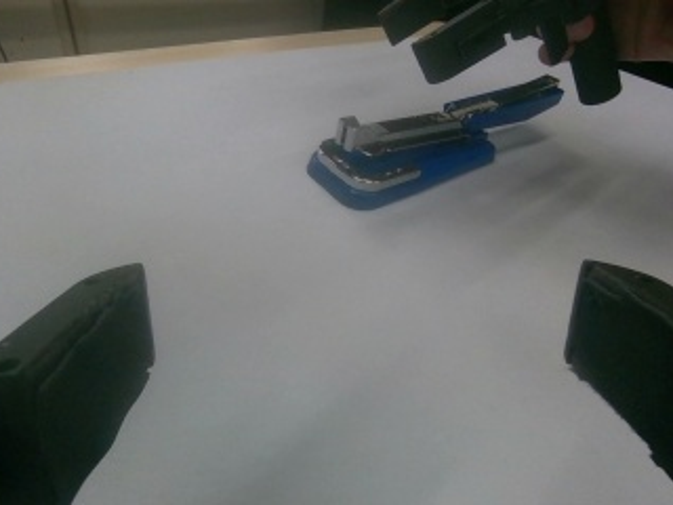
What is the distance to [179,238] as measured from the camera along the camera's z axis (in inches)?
8.80

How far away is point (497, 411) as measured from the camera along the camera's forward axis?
7.04 inches

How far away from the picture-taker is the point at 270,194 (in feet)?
0.86

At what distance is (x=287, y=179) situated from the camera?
0.905 feet

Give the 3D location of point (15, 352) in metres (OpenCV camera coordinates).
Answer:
(-0.044, 0.014, 0.060)

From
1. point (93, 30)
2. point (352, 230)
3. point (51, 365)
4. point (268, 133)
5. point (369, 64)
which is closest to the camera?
point (51, 365)

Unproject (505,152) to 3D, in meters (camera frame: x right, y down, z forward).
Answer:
(0.124, -0.074, 0.342)

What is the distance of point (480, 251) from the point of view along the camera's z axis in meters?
0.25

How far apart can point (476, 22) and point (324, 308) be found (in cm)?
16.0

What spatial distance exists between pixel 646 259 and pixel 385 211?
15.1cm

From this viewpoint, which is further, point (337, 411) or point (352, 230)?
point (352, 230)

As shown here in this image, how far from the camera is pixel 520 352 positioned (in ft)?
0.67

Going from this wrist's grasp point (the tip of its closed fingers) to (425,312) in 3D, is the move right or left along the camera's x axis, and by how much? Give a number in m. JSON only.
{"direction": "right", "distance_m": 0.037}

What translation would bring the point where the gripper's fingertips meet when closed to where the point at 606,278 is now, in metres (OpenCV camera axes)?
(0.045, -0.003, -0.030)

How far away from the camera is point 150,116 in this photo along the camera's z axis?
31.1 cm

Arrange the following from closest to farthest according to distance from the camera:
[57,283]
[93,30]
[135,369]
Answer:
[135,369]
[57,283]
[93,30]

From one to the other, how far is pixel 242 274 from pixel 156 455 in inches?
3.47

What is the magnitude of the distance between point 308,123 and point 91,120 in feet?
0.48

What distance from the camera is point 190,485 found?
14.1 cm

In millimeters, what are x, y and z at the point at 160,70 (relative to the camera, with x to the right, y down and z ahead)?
(-145, -150, 367)

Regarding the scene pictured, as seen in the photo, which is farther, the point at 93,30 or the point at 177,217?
the point at 93,30

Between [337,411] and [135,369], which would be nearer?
[135,369]

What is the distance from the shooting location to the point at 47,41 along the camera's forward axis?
1.23m

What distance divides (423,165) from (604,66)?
11.5 cm

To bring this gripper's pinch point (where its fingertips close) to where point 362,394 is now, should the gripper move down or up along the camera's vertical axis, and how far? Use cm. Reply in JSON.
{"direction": "down", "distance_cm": 4.7}

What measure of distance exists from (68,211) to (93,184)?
0.03 m

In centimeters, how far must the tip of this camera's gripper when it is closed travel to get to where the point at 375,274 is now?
11.3
